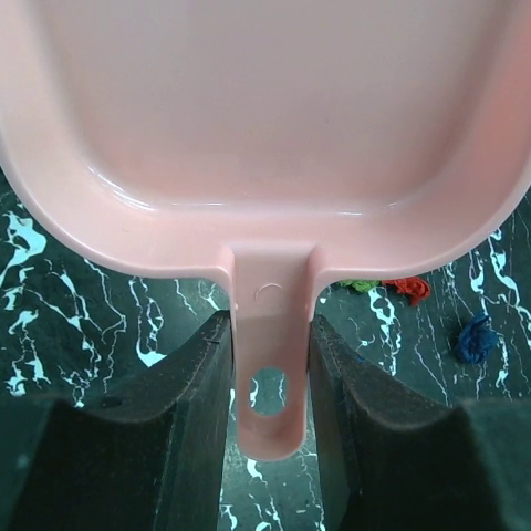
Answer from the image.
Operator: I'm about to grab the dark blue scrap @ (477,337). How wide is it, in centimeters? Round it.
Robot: About 3 cm.
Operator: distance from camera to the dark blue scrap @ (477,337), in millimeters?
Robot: About 436 mm.
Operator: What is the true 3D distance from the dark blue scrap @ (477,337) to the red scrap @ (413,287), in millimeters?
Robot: About 88 mm.
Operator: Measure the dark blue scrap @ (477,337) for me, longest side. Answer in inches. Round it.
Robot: About 2 in.
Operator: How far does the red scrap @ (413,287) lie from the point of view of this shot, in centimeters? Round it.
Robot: About 42 cm.
